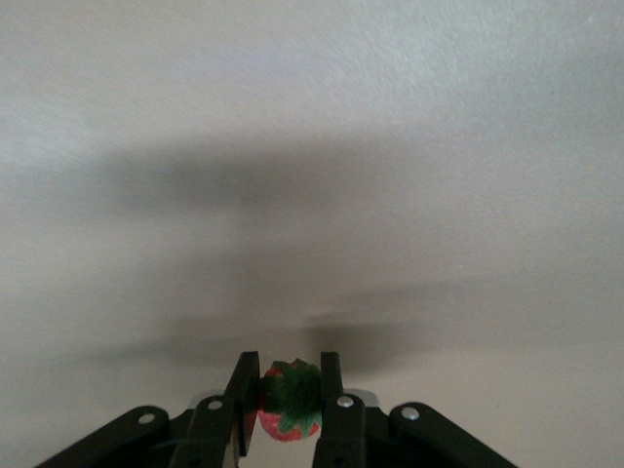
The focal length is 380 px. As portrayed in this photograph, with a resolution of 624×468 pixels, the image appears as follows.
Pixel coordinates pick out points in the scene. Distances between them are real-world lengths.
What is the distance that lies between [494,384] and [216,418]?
5.63 inches

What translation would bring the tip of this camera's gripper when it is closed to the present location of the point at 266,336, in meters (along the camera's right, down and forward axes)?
(-0.013, -0.010, 0.020)

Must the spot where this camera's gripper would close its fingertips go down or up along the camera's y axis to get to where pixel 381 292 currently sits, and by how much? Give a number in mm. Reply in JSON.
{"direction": "up", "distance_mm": 34}

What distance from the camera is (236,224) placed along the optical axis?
16.7 cm

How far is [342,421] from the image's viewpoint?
107mm

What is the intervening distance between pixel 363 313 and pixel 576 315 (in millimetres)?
99

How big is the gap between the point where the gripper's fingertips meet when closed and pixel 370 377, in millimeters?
48

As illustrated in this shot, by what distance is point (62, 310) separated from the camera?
184mm

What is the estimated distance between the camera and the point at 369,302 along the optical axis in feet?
0.577

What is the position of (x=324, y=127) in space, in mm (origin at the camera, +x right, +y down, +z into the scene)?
(4, -44, 152)

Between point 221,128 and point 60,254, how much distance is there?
0.323ft

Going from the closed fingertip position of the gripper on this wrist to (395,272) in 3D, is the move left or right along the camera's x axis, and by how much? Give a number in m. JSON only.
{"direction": "right", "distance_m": 0.047}

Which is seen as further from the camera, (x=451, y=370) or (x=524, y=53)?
(x=451, y=370)

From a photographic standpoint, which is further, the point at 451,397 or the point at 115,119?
the point at 451,397

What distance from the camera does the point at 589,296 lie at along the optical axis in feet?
0.559

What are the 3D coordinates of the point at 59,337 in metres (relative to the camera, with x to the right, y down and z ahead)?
(-0.129, 0.052, 0.189)

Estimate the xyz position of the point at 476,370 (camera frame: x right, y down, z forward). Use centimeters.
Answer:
(8.0, 6.6, 18.5)

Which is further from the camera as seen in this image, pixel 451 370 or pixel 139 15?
pixel 451 370

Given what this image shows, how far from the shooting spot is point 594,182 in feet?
0.506

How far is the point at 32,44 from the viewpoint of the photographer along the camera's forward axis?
14.6cm

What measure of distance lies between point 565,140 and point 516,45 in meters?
0.043

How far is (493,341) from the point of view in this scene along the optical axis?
0.589 ft

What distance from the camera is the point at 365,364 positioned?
187 millimetres

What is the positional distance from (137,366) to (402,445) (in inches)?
5.75

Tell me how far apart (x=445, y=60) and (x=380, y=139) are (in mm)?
37
